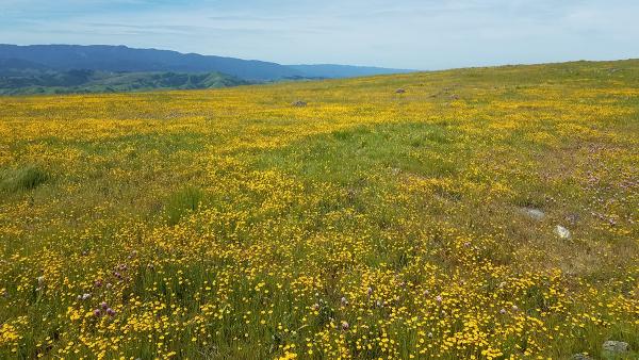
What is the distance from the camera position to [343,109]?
118 feet

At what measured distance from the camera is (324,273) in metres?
8.06

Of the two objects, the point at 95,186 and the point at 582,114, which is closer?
the point at 95,186

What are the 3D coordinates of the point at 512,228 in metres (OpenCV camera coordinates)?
(5.03, 1.26, 10.62)

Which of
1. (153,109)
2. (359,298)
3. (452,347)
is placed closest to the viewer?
(452,347)

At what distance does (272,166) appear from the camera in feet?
51.6

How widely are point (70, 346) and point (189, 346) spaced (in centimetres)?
167

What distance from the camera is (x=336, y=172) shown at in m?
15.2

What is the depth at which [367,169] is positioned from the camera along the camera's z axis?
15.5m

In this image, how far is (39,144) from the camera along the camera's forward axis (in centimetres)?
1995

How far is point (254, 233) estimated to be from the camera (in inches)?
384

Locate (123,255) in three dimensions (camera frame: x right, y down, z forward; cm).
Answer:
(-413, 158, 857)

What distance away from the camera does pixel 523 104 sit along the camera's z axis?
35281 millimetres

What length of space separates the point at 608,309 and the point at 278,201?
26.3 ft

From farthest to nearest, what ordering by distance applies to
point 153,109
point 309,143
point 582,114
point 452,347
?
point 153,109, point 582,114, point 309,143, point 452,347

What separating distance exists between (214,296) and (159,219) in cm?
433

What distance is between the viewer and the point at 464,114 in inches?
1188

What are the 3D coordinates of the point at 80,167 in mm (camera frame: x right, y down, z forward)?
(-9185, -470, 15672)

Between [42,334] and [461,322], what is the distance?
21.1 feet

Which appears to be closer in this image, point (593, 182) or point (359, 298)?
point (359, 298)

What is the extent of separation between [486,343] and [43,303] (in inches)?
281

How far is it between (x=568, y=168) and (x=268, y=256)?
1323 cm

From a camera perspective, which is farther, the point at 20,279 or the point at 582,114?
the point at 582,114
